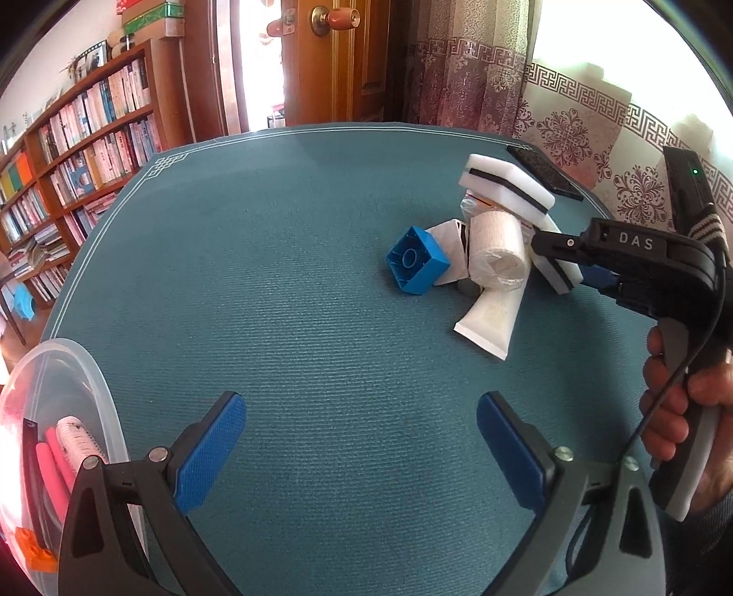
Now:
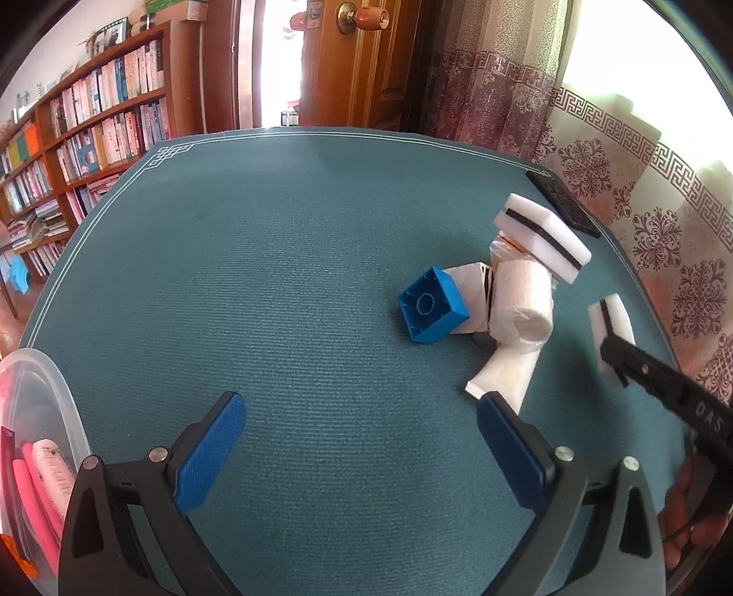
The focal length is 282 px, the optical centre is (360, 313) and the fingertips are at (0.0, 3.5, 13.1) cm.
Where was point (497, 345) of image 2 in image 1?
[481, 291]
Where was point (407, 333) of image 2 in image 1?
[396, 286]
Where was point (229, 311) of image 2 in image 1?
[237, 285]
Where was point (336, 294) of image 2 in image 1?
[332, 261]
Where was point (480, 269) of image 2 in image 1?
[455, 225]
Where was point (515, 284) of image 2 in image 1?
[486, 232]
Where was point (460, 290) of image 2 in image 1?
[440, 245]
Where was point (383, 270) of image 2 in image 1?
[372, 238]
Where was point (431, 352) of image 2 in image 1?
[420, 302]
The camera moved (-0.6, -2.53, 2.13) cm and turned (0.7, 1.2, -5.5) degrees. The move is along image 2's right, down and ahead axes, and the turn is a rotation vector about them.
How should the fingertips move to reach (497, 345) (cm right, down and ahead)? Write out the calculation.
Match in image 1: (481, 291)
Lens distortion: too large to triangulate
Depth ≈ 16.2 cm
Right of the camera ≈ 8.7 cm
Down from the camera ≈ 2.1 cm
Offset = (right, down, depth) - fingertips = (8.7, 2.1, 16.2) - (0.0, 3.5, 13.1) = (8.7, -1.4, 3.1) cm
Would the fingertips close on that exact spot? no
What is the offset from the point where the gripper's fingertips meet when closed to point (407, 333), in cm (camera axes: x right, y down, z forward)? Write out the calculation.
Match in image 1: (396, 286)
Lens distortion: small
With the camera's turn undone = (396, 286) rotated by (-0.7, -1.2, 5.5) degrees = (392, 293)
Parallax in y = 293 - 333 = -40 px
Pixels from centre = 293 - 313 = -20 px
Depth = (focal length × move down - pixels from centre × move ahead) / parallax = (282 × (-2.53) - (-20) × 2.13) / (-40) = (-713.46 - (-42.6)) / (-40) = -670.86 / (-40) = 16.8 cm
Right of the camera = (x - centre x) × depth / focal length = (407 - 360) × 16.8 / 282 = 2.8 cm
Down from the camera = (y - centre y) × depth / focal length = (333 - 313) × 16.8 / 282 = 1.2 cm
Offset = (right, down, depth) - fingertips = (2.8, 1.2, 16.8) - (0.0, 3.5, 13.1) = (2.8, -2.3, 3.7) cm
Would the fingertips close on that exact spot? no
